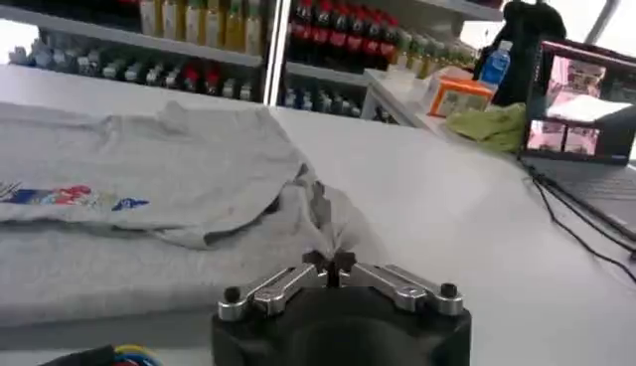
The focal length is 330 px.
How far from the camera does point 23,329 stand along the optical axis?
0.198m

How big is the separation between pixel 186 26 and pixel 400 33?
33.18 inches

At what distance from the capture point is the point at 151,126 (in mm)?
439

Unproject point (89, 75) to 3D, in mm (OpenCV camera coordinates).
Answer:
(-863, -422, 1209)

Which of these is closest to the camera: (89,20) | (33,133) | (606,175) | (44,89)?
(33,133)

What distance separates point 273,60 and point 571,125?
91.0 cm

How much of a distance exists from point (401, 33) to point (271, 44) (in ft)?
1.862

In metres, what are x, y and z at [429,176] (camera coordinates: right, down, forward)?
(0.170, -0.020, 0.519)

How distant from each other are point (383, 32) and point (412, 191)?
1085mm

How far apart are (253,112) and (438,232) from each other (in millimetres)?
346

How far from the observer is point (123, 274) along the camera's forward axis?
0.235 meters

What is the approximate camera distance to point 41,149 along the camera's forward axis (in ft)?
1.158

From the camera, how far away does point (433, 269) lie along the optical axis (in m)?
0.331

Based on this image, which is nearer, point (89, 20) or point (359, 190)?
point (359, 190)

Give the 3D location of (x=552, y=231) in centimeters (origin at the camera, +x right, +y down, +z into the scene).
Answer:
(32.3, 5.9, 45.8)

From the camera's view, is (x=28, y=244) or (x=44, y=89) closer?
(x=28, y=244)

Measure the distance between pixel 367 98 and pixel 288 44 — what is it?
1.154ft

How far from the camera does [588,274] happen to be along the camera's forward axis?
1.262 feet

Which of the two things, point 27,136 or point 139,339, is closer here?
point 139,339

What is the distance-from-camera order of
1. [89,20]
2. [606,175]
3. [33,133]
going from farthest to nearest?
[89,20] → [606,175] → [33,133]

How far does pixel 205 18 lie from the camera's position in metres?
1.190

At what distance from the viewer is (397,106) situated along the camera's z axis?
3.031ft

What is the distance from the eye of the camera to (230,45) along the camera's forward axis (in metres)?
1.252
